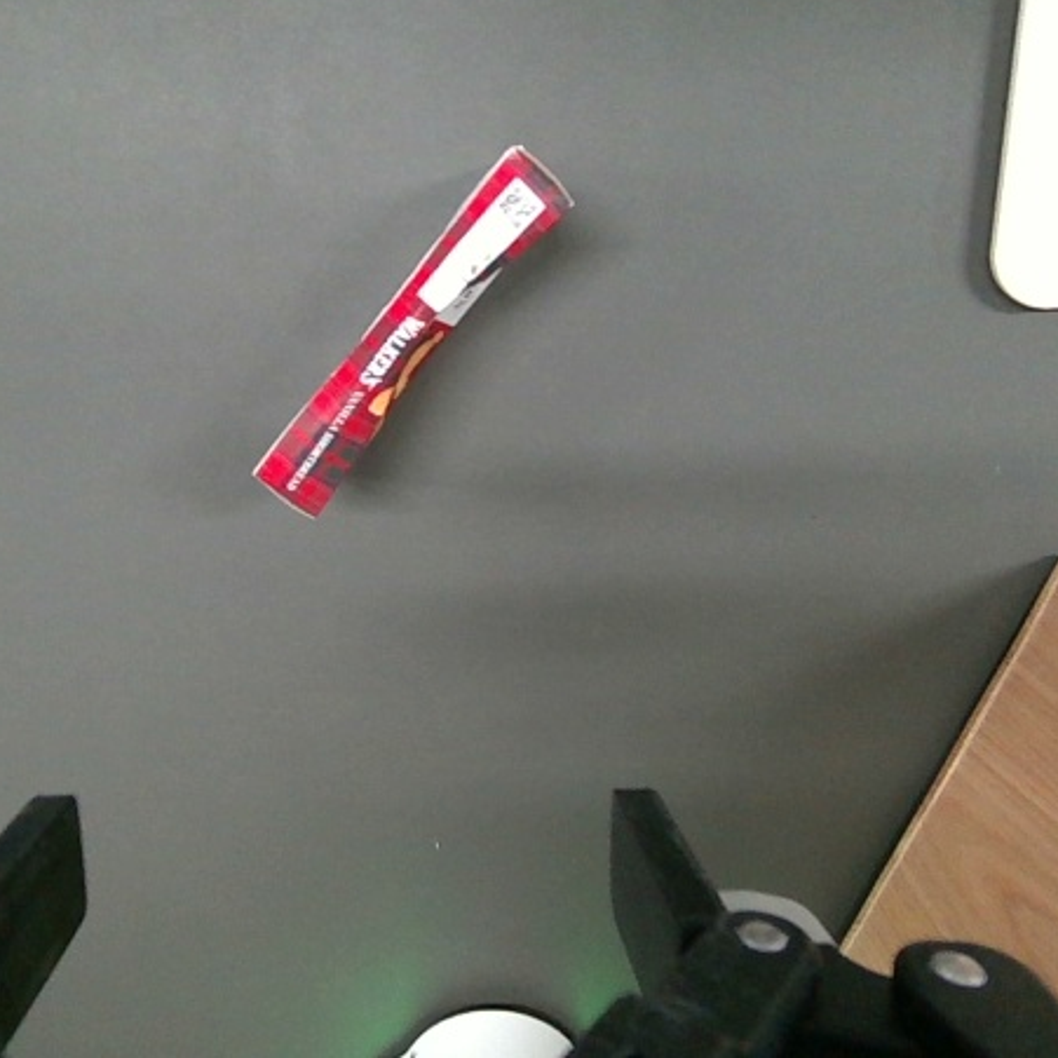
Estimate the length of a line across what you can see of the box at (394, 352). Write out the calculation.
Physical size ≈ 21.0 cm
Edges: (278, 495), (546, 168)
Size in the image = √((546 - 278)² + (495 - 168)²) = 423 px
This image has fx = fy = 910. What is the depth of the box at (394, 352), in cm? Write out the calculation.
Distance = focal length · physical size / size in the image = 910 · 21.0 / 423 = 45.2 cm
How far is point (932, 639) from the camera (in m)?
0.595
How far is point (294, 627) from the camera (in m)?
0.616
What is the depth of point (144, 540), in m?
0.604
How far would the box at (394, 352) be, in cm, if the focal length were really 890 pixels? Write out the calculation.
Distance = focal length · physical size / size in the image = 890 · 21.0 / 423 = 44.2 cm
